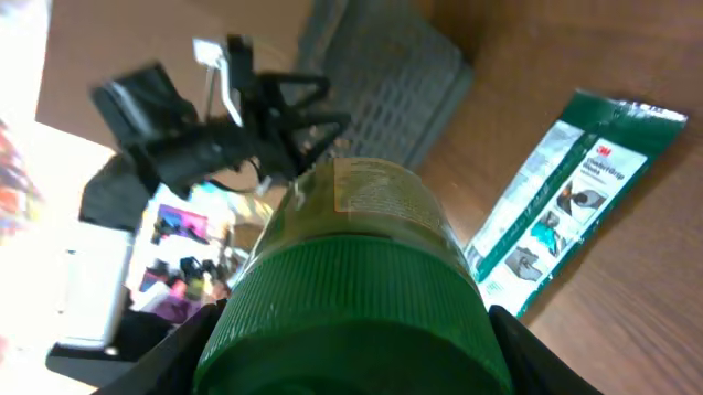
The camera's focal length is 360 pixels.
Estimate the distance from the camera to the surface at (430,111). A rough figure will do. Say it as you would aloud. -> Six hundred seventy-four millimetres.
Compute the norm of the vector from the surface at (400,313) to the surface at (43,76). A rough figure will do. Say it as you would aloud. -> One thousand ninety millimetres.
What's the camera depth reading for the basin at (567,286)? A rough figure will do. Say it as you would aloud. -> No basin in this image.
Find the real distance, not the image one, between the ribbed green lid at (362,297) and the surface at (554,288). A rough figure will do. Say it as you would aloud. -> Four hundred twenty-three millimetres.
